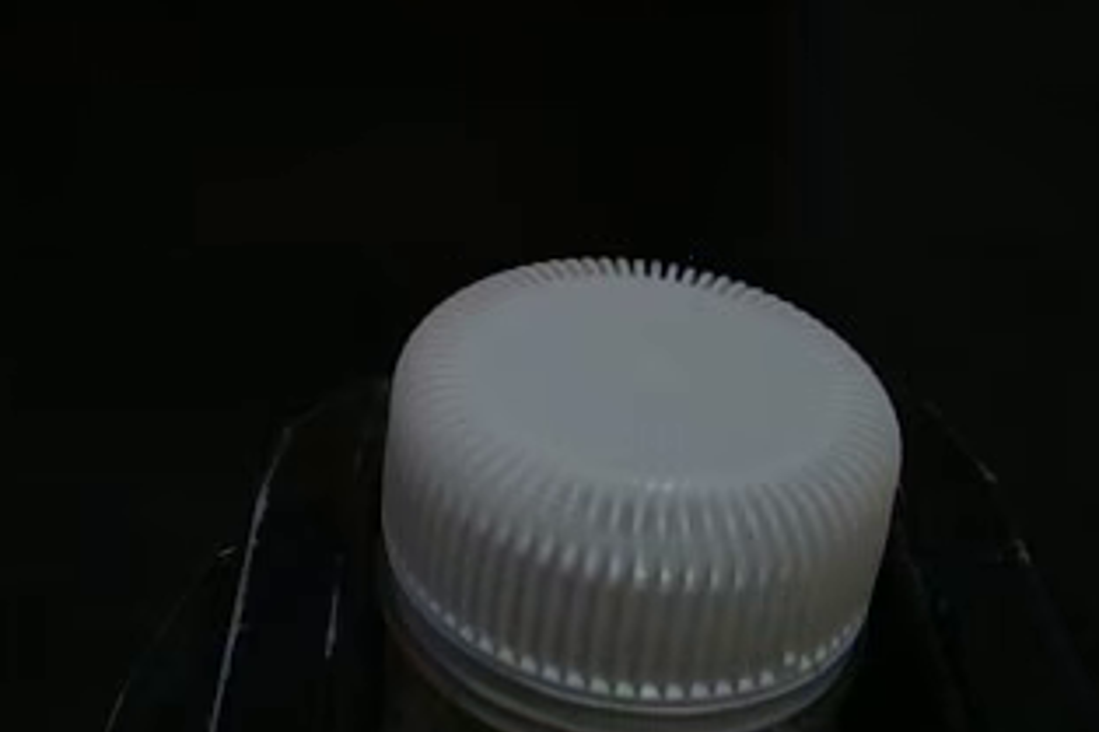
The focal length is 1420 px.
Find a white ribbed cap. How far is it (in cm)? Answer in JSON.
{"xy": [642, 464], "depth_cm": 6.5}
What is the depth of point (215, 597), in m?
0.072
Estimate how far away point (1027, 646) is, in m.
0.069
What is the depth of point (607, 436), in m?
0.067
